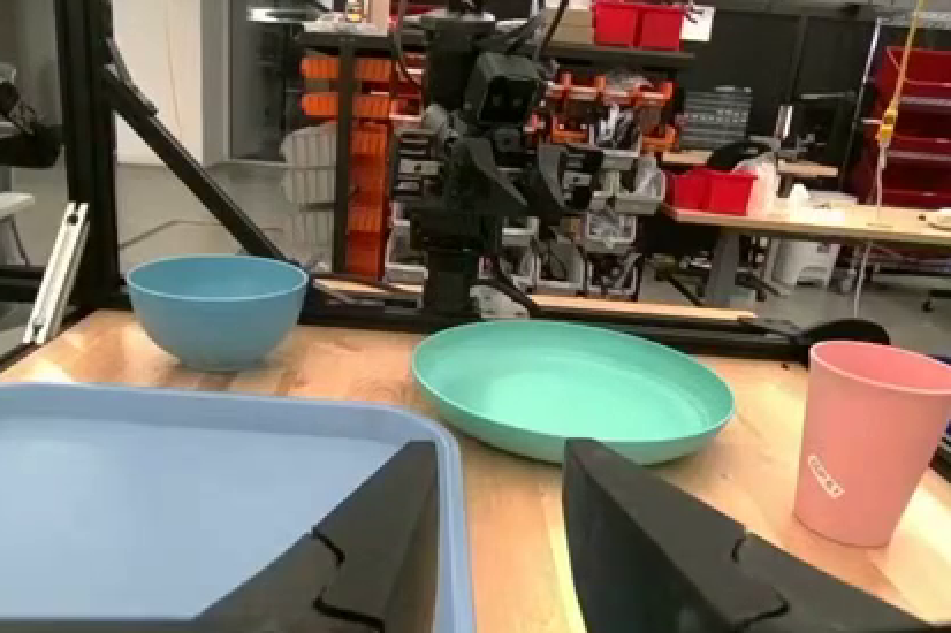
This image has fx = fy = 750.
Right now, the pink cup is 0.377 m from the gripper tips.
